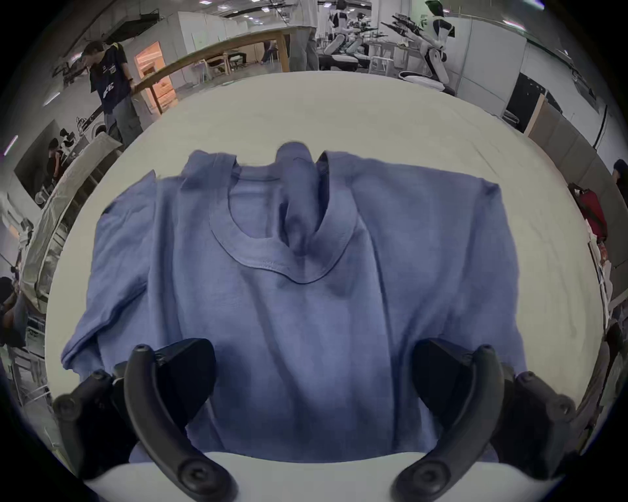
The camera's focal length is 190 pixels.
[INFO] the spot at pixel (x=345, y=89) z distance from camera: 27cm
